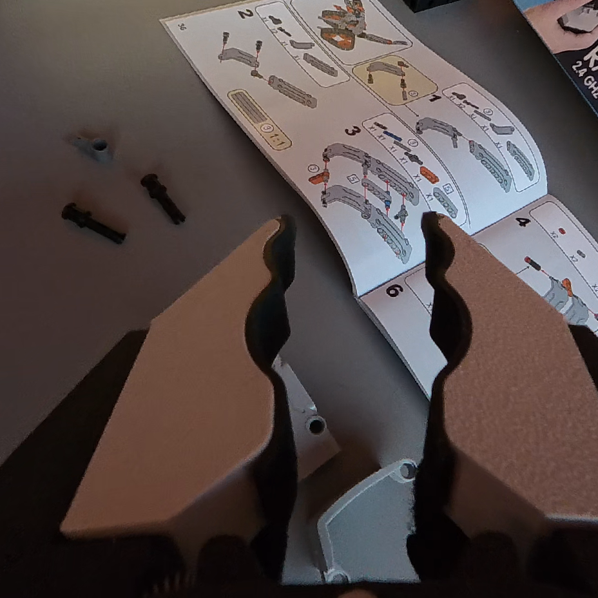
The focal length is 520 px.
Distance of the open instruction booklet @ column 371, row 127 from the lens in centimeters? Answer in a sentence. By my estimate, the open instruction booklet @ column 371, row 127 is 24.1 centimeters from the camera.
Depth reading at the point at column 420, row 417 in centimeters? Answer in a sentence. The point at column 420, row 417 lies at roughly 20.2 centimeters from the camera.
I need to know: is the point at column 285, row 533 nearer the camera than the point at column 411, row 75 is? yes
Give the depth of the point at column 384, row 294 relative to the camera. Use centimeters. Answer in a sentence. The point at column 384, row 294 sits 21.7 centimeters from the camera.
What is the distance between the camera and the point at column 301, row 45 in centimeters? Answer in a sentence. The estimated depth of the point at column 301, row 45 from the camera is 27.5 centimeters.
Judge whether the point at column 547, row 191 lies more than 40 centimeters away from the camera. no
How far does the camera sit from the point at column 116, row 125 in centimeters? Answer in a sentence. The point at column 116, row 125 appears at a camera distance of 24.1 centimeters.
